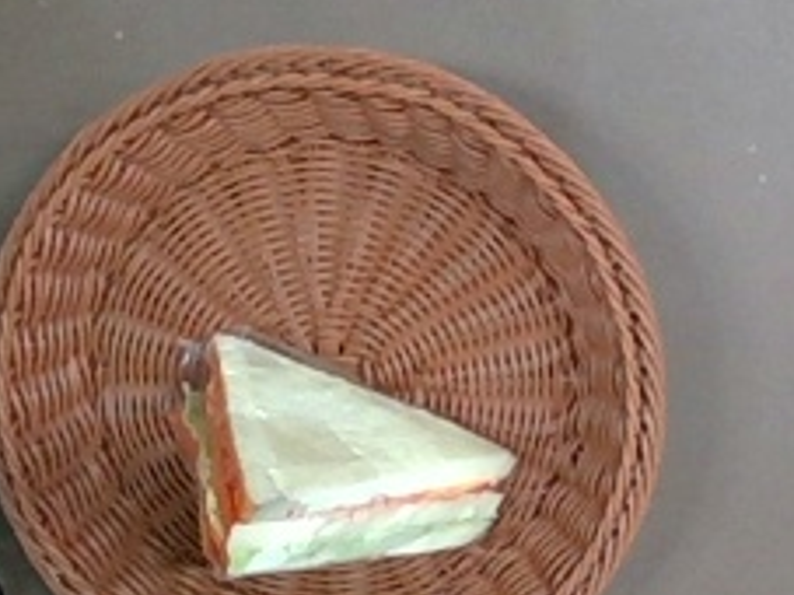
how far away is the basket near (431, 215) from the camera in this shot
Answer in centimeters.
59.5 cm
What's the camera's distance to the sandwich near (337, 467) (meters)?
0.536 m
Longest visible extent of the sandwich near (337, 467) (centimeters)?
12.3 cm
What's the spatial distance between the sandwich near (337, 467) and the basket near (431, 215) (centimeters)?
12.9 cm
